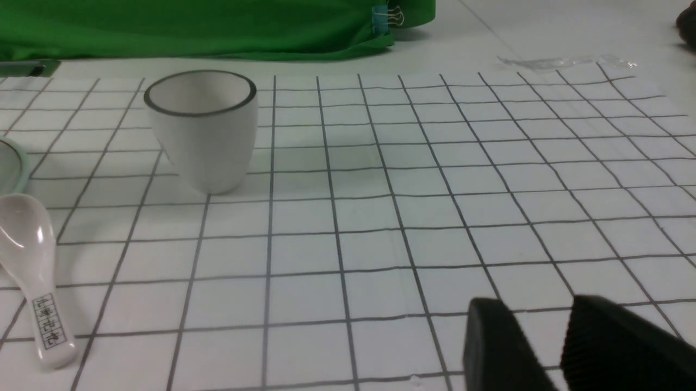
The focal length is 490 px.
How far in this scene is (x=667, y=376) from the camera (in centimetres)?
8.0

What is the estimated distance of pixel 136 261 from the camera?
329mm

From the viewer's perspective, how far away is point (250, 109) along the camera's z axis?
13.78 inches

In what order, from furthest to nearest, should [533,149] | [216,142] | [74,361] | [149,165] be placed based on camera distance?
[533,149], [149,165], [216,142], [74,361]

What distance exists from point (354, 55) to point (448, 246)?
36.0cm

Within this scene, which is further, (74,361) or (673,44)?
(673,44)

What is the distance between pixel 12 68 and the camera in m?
0.56

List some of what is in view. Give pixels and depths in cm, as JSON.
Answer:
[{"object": "grid cloth", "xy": [381, 217], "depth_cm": 37.4}]

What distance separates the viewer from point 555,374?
27.1 cm

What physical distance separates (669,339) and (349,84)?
506 millimetres

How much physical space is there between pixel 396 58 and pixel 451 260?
367mm

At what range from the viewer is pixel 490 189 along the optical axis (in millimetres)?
407

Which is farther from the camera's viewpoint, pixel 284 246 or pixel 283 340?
pixel 284 246

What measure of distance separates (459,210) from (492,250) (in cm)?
4.8

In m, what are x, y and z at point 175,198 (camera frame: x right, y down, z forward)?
(-0.142, -0.005, 0.383)

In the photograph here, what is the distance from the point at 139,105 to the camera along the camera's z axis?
50.2 cm

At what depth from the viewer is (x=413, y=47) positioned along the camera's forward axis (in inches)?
26.00

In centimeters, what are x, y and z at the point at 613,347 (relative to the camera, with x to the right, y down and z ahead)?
(4.9, 2.8, 9.6)
